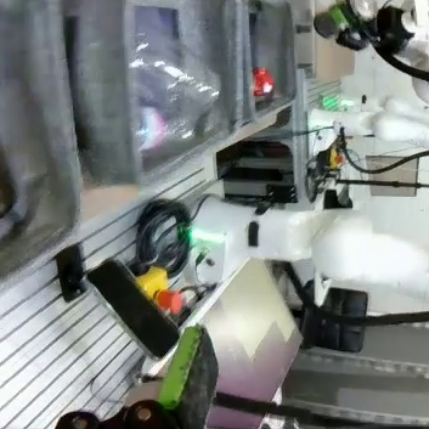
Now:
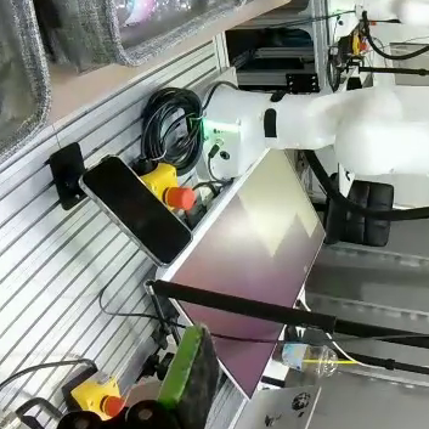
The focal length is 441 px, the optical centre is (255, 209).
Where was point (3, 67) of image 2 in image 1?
[39, 178]
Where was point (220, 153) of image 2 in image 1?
[206, 260]
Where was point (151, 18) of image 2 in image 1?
[161, 145]
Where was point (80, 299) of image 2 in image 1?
[74, 385]
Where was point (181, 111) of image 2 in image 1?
[173, 220]
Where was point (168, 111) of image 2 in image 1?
[161, 219]
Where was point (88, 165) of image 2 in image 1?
[88, 265]
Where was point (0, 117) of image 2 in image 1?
[35, 219]
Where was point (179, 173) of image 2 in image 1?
[169, 276]
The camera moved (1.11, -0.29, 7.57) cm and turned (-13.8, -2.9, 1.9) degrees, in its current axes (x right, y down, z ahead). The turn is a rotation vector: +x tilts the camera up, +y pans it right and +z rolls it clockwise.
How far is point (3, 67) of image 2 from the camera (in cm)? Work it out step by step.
In image 1: (39, 178)
Lens distortion: too large to triangulate
Depth ≈ 27.9 cm
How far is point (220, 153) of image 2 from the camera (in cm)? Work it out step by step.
In image 1: (206, 260)
Lens distortion: small
With the camera's turn undone = (206, 260) rotated by (13.8, 2.9, -1.9) degrees = (229, 154)
Parallax in x = 229 - 220 = 9 px, too small to triangulate
Depth ≈ 89.4 cm
